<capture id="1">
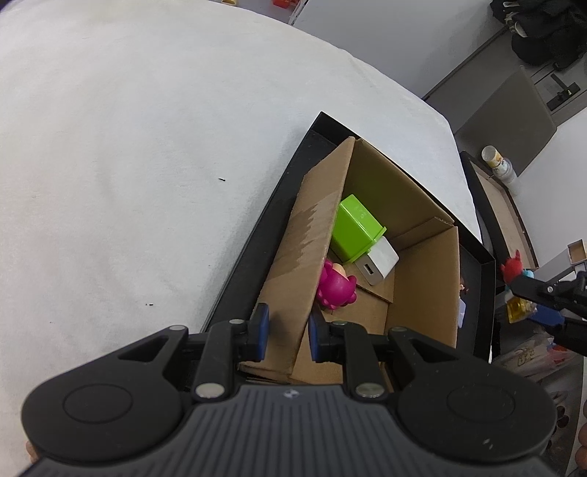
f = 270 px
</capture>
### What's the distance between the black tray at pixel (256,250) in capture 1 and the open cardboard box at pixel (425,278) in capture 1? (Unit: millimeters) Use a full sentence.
A straight line from the black tray at pixel (256,250) in capture 1 to the open cardboard box at pixel (425,278) in capture 1 would be 164mm long.

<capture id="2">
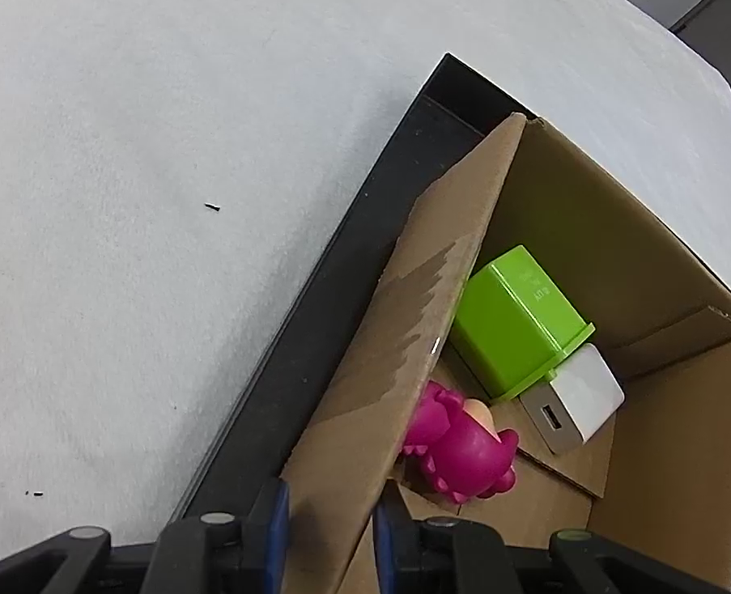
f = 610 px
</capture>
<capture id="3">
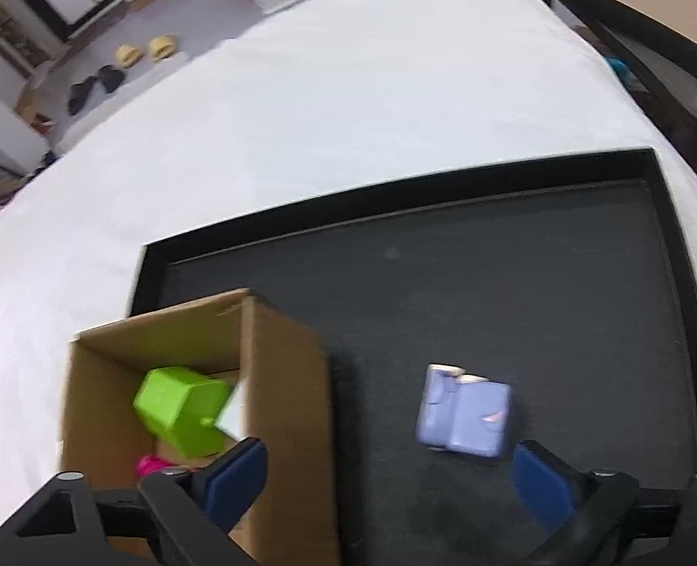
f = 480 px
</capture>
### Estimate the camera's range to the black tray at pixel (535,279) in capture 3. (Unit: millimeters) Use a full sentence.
Seen from the camera, the black tray at pixel (535,279) in capture 3 lies at a depth of 274mm.

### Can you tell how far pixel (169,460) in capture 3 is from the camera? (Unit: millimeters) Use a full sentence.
The estimated depth of pixel (169,460) in capture 3 from the camera is 312mm.

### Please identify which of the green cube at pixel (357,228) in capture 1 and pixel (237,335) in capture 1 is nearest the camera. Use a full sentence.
Of the two, the green cube at pixel (357,228) in capture 1 and pixel (237,335) in capture 1, the one nearest the camera is pixel (237,335) in capture 1.

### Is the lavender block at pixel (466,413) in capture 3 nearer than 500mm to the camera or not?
yes

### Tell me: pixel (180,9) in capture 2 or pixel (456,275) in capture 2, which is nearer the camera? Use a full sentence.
In the comparison between pixel (180,9) in capture 2 and pixel (456,275) in capture 2, the closer to the camera is pixel (456,275) in capture 2.

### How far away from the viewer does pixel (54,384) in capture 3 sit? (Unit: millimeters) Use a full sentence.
Judging by eye, pixel (54,384) in capture 3 is 415mm from the camera.

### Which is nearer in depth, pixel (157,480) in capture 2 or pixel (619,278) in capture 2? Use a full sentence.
In the depth comparison of pixel (157,480) in capture 2 and pixel (619,278) in capture 2, the closer one is pixel (157,480) in capture 2.

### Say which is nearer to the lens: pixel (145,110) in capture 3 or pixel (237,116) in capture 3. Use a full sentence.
Looking at pixel (145,110) in capture 3 and pixel (237,116) in capture 3, what sits nearer the lens is pixel (237,116) in capture 3.

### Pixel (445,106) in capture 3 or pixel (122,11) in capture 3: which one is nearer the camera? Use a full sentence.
The nearer to the camera, of pixel (445,106) in capture 3 and pixel (122,11) in capture 3, is pixel (445,106) in capture 3.

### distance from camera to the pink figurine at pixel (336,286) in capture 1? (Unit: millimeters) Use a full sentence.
The z-distance from the camera to the pink figurine at pixel (336,286) in capture 1 is 216mm.

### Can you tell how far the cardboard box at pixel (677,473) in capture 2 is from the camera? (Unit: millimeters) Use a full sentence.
The cardboard box at pixel (677,473) in capture 2 lies at roughly 214mm from the camera.

